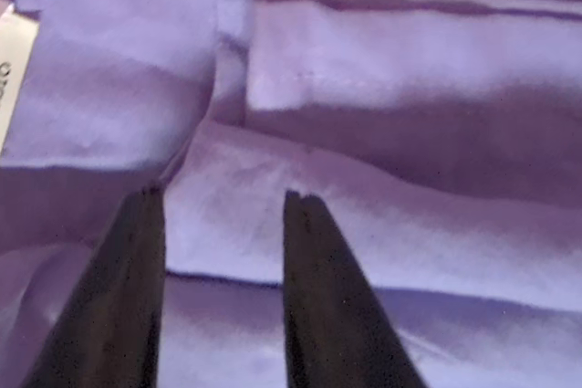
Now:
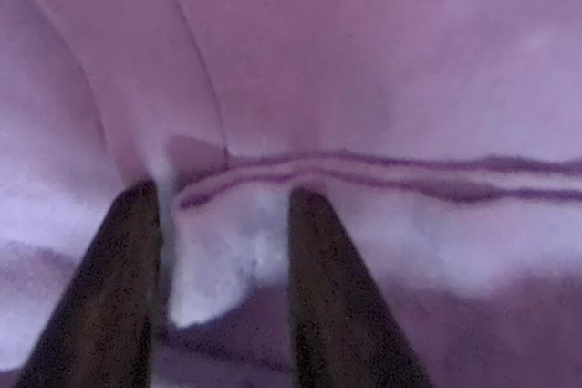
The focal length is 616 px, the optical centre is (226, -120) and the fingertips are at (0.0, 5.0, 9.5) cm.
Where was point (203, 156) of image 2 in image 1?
out of view
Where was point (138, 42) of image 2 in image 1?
out of view
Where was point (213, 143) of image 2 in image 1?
out of view
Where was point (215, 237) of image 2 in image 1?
[281, 32]
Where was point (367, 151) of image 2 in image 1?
out of view
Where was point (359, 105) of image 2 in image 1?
out of view
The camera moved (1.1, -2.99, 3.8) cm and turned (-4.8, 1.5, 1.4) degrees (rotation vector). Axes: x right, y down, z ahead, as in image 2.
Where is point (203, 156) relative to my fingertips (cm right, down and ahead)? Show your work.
Same point in image 1: out of view, so can't triangulate
Depth ≈ 8.8 cm
Right of the camera ≈ -0.3 cm
Down from the camera ≈ 3.7 cm
Offset = (right, down, depth) - fingertips = (-0.3, 3.7, 8.8) - (0.0, 5.0, 9.5) = (-0.3, -1.3, -0.7) cm
Between the fingers? maybe
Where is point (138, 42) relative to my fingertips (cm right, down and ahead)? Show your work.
Same point in image 1: out of view, so can't triangulate
Depth ≈ 8.3 cm
Right of the camera ≈ -1.2 cm
Down from the camera ≈ 2.0 cm
Offset = (right, down, depth) - fingertips = (-1.2, 2.0, 8.3) - (0.0, 5.0, 9.5) = (-1.2, -3.0, -1.2) cm
Between the fingers? no
